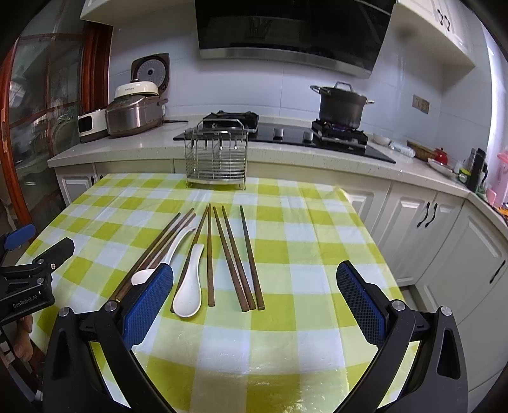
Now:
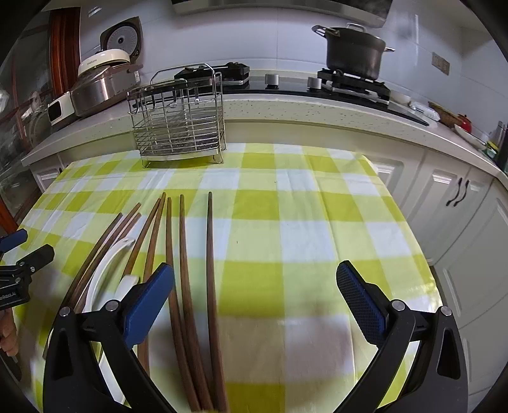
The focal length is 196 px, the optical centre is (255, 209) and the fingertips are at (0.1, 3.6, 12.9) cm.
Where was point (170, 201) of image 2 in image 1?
[215, 209]
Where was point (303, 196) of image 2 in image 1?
[298, 211]
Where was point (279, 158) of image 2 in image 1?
[282, 188]
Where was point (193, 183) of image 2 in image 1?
[228, 200]
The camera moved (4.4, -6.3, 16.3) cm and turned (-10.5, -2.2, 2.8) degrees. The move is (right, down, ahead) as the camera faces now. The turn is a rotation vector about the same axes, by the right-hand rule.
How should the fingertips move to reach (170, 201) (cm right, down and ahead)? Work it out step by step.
Match in image 1: (215, 209)
Lens distortion: too large to triangulate
Estimated depth ≈ 25.0 cm
Right of the camera ≈ -11.6 cm
Down from the camera ≈ -1.1 cm
From the fingertips = (right, down, depth) - fingertips = (-11.6, -1.1, 25.0) - (0.1, 3.6, 12.9) = (-11.7, -4.7, 12.1) cm
Between the fingers? no
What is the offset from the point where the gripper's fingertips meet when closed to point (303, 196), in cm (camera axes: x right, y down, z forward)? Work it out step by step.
Match in image 1: (298, 211)
Lens distortion: small
Without the rotation = (298, 211) rotated by (10.5, 2.2, -2.8) degrees = (306, 172)
Disparity in y = 172 - 196 = -24 px
Pixels from centre = 172 - 209 = -37 px
Depth = (focal length · move down - pixels from centre · move ahead) / disparity = (196 · (-6.3) - (-37) · 16.3) / (-24) = (-1234.8 - (-603.1)) / (-24) = -631.7 / (-24) = 26.3 cm
Right of the camera ≈ 6.7 cm
Down from the camera ≈ -1.9 cm
From the fingertips = (right, down, depth) - fingertips = (6.7, -1.9, 26.3) - (0.1, 3.6, 12.9) = (6.6, -5.5, 13.4) cm
Between the fingers? no
